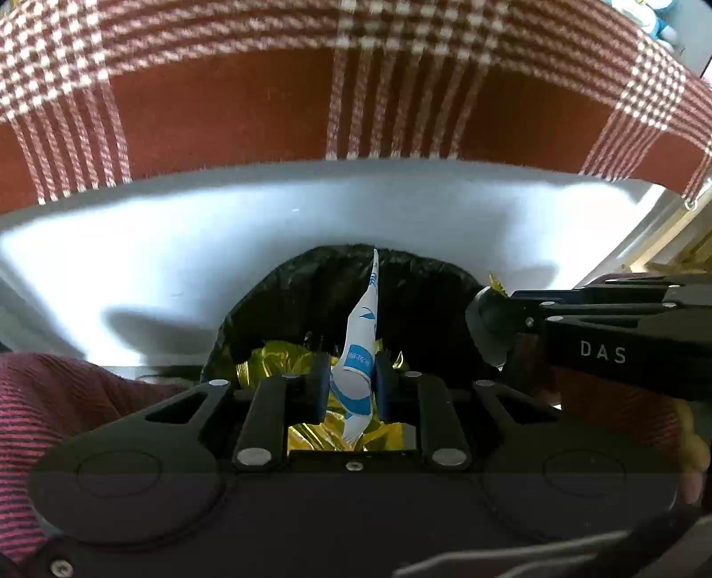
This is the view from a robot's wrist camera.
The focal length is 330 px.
The camera is separated from the surface at (337, 46) by 13.5 cm.
As for the surface at (309, 131) and the surface at (560, 219), the farther away is the surface at (560, 219).
A straight line from the surface at (113, 259) to the surface at (337, 46) would be 31.7 cm long.
Looking through the camera, the surface at (113, 259) is about 29.6 cm away.
As far as I can tell, the surface at (273, 262) is 34.9 cm from the camera.
The estimated depth of the surface at (451, 87) from the camera is 16.2 cm.
Going straight from the surface at (309, 131) to the surface at (560, 219) covers 33.9 cm.
